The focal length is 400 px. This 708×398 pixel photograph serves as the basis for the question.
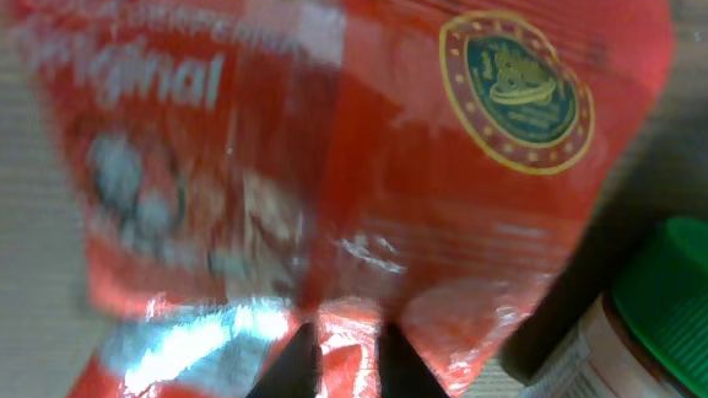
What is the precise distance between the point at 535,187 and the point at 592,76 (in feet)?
0.096

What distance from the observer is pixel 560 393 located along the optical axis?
4.30 inches

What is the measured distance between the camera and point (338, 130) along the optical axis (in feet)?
0.311

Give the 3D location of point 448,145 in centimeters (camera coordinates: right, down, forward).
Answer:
(2.3, -1.3, 9.9)

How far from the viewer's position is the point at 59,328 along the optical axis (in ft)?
0.405

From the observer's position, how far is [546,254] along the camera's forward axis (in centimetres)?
11.6

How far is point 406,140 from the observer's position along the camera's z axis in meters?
0.097

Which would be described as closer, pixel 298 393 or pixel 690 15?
pixel 298 393

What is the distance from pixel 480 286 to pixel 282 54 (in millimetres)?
81

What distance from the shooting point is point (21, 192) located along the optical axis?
10.0cm

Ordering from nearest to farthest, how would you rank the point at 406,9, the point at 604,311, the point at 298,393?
the point at 298,393, the point at 406,9, the point at 604,311

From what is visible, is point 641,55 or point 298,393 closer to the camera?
point 298,393

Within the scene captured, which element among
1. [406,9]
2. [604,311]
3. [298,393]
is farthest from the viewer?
[604,311]

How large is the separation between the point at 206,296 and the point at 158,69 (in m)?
0.063

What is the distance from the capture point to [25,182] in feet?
0.324

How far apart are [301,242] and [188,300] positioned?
0.040 meters

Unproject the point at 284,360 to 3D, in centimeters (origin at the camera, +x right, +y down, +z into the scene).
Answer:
(-1.3, 3.0, 7.3)

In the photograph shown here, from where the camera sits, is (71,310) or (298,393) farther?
(71,310)

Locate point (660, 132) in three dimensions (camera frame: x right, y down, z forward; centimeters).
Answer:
(7.9, -1.7, 10.4)

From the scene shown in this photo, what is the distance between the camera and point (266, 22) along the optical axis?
84 mm

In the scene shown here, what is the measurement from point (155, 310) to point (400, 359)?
0.082 metres

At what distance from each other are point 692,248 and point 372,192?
0.078m

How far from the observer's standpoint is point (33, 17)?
8.2cm
